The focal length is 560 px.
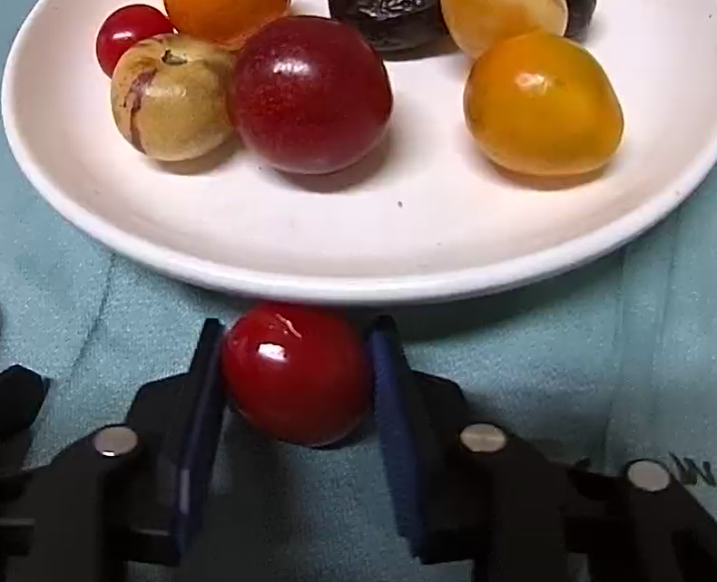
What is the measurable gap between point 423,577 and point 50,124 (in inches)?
6.21

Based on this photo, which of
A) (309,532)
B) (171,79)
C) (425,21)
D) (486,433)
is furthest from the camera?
(425,21)

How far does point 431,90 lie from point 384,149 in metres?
0.030

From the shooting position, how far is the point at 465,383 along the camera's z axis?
12.4 centimetres

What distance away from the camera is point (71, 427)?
0.124 metres

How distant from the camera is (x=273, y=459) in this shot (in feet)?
0.391

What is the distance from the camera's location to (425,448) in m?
0.085

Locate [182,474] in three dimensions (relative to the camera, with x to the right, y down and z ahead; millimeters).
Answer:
(-25, 28, 77)

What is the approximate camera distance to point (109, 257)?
0.147 m

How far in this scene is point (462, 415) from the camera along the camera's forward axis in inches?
3.72

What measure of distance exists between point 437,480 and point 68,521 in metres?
0.052

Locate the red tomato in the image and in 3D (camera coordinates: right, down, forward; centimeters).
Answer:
(298, 382), at (-1.1, 1.7, 10.5)

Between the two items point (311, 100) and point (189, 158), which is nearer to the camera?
point (311, 100)

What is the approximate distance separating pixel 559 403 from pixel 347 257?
0.201 feet

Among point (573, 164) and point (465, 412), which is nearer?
point (465, 412)

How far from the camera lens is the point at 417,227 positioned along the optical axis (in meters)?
0.139

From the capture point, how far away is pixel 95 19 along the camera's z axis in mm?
187

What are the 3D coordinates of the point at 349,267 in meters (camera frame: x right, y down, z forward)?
(-0.002, -0.005, 0.130)
